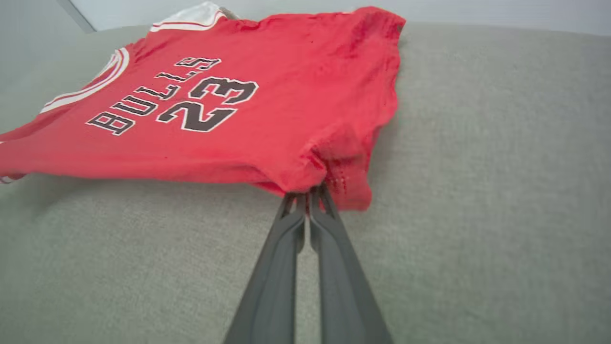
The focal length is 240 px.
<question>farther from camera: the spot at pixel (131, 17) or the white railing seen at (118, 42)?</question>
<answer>can't see any white railing</answer>
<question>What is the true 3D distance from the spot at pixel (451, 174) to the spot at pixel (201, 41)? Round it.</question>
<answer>39 centimeters</answer>
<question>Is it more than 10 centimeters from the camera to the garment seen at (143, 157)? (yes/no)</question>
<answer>yes</answer>
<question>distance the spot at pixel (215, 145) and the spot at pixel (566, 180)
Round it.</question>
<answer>28 centimeters</answer>
